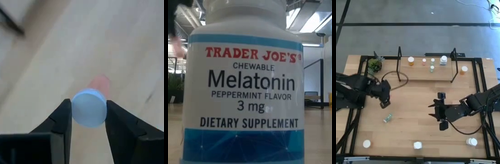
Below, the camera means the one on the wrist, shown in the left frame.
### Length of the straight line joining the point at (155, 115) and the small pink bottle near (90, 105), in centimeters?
Just about 23.9 centimeters.

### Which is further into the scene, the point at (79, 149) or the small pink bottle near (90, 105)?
It would be the point at (79, 149).

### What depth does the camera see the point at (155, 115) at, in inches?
The camera is 11.4 inches from the point at (155, 115).

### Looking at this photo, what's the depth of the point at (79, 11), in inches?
About 11.8 inches from the camera.

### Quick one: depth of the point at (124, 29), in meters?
Its depth is about 0.300 meters.

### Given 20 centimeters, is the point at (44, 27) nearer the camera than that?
no

